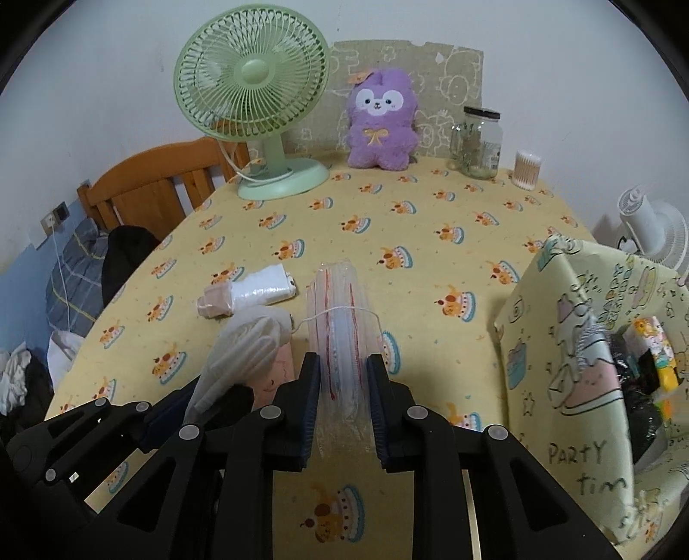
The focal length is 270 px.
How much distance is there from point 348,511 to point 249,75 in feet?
1.401

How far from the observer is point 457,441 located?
0.224ft

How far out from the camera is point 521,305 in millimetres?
141

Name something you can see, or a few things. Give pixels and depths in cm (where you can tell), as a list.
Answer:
- clear zip bag [338, 310]
- masks [250, 340]: 11.4 cm
- yellow printed bag [594, 366]

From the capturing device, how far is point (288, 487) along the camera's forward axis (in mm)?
126

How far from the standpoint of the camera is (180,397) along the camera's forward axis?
0.100 meters

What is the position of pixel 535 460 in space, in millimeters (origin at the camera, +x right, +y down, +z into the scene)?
(55, 47, 50)

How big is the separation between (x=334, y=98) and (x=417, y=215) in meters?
0.371

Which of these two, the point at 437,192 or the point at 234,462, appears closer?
the point at 234,462

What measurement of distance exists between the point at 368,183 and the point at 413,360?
329 mm

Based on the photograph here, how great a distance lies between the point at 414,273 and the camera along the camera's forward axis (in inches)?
9.79

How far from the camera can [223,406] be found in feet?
0.338

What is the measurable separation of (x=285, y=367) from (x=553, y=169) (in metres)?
0.713

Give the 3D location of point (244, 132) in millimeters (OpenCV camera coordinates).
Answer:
(-137, -228, 304)

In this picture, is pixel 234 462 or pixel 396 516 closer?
pixel 234 462

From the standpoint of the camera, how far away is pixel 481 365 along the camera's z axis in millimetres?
173

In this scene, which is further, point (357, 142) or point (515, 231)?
point (357, 142)

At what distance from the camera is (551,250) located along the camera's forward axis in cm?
11.0
